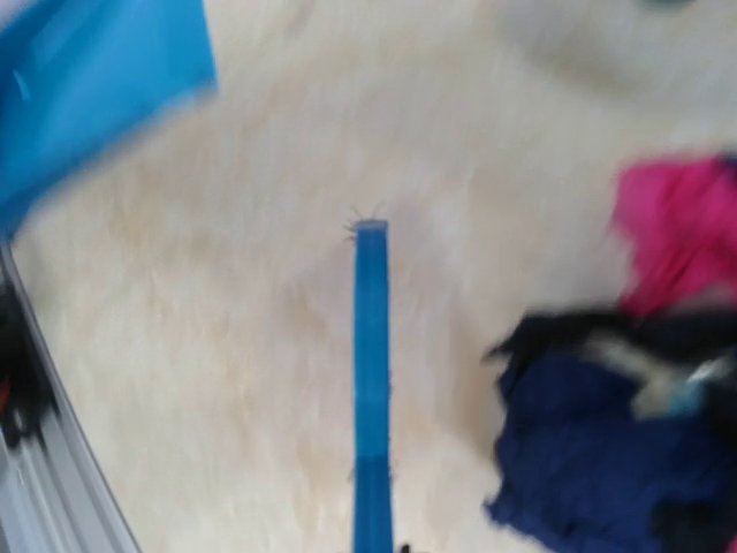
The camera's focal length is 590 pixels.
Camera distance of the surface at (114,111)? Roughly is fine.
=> about 14 centimetres
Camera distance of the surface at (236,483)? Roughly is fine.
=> about 31 centimetres
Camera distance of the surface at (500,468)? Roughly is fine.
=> about 22 centimetres
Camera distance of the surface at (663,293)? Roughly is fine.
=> about 21 centimetres
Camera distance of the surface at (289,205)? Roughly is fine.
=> about 36 centimetres
